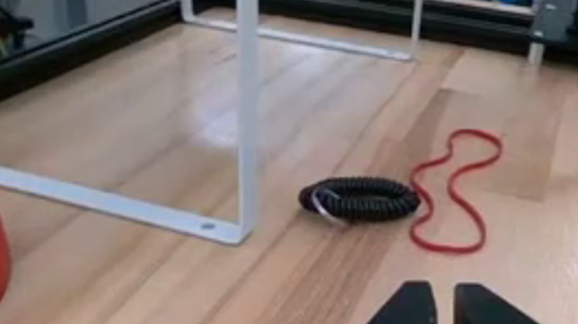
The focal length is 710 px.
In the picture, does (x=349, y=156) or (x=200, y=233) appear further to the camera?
(x=349, y=156)

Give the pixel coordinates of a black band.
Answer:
[360,202]

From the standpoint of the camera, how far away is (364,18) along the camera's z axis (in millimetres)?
659

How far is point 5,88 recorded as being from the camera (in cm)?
48.0

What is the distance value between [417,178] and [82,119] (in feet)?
0.690

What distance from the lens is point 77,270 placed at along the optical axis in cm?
31.1

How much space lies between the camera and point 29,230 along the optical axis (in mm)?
340

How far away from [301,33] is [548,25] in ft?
0.711

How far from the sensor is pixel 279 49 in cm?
59.5

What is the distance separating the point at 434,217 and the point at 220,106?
18.6 cm

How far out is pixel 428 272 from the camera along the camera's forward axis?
1.022 ft

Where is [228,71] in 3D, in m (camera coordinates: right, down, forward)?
(-0.043, -0.067, 0.546)

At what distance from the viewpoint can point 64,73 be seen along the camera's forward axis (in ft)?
1.736

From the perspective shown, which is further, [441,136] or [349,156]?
[441,136]

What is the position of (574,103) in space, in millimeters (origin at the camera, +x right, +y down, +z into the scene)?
(212, -43, 506)

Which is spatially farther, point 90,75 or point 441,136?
point 90,75

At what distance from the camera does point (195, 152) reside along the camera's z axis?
418mm

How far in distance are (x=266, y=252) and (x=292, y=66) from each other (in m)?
0.259
